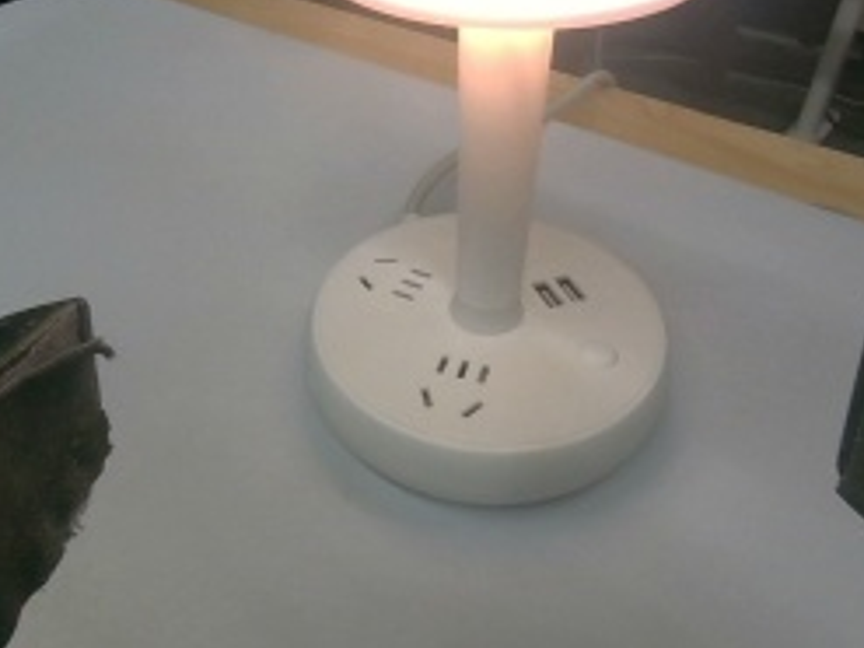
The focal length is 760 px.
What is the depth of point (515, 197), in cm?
20.9
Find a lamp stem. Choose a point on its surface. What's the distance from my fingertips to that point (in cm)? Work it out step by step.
Where the fingertips would meet: at (450, 345), depth ≈ 11.2 cm
Lamp stem: at (501, 54), depth ≈ 18.1 cm
Ahead = object depth − fingertip depth = 18.1 − 11.2 = 6.9 cm
Right of the fingertips ≈ 1.8 cm
Down from the fingertips ≈ -6.4 cm
Distance = √(ahead² + right² + down²) = √(6.9² + 1.8² + (-6.4)²) = 9.6 cm
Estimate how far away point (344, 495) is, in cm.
23.0
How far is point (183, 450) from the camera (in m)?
0.24
